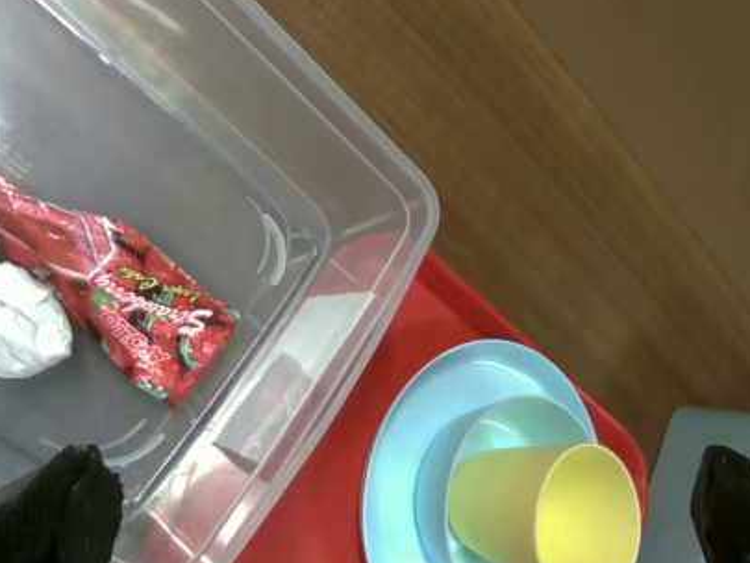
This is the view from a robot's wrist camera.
<question>can u tell if the white tissue is left or right of gripper
A) left B) right</question>
<answer>A</answer>
<question>For alignment with the red wrapper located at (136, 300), would you move the gripper left or right?
A) right B) left</question>
<answer>B</answer>
<question>how to center the jaws on the red tray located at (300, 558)? left or right, up or down, how much
A) left by 53 mm, down by 195 mm B) left by 53 mm, up by 195 mm C) right by 53 mm, down by 195 mm D) right by 53 mm, up by 195 mm</question>
<answer>A</answer>
<question>What is the Euclidean distance from the gripper fingertips to the plate located at (489, 371)?
A) 1146 mm B) 583 mm C) 297 mm</question>
<answer>C</answer>
